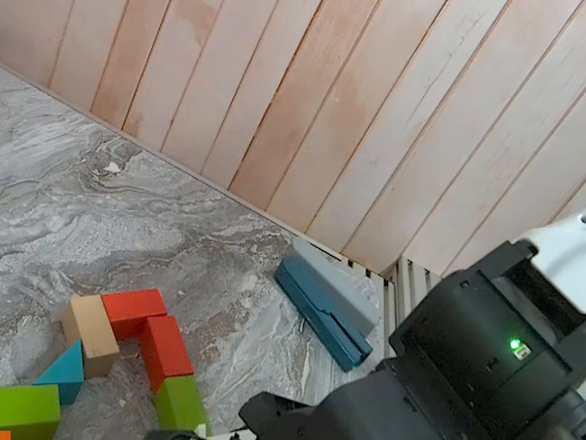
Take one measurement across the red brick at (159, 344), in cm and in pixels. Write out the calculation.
Real size ≈ 5.3 cm
Opposite edges: (150, 317), (171, 376)
Size in the image = √((171 - 150)² + (376 - 317)²) = 63 px
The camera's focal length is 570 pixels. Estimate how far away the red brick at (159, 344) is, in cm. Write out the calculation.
Distance = focal length × real size / size in the image = 570 × 5.3 / 63 = 48.0 cm
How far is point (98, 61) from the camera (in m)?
0.830
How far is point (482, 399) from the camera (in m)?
0.290
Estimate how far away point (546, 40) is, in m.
0.711
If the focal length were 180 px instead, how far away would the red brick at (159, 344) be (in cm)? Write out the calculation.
Distance = focal length × real size / size in the image = 180 × 5.3 / 63 = 15.1 cm
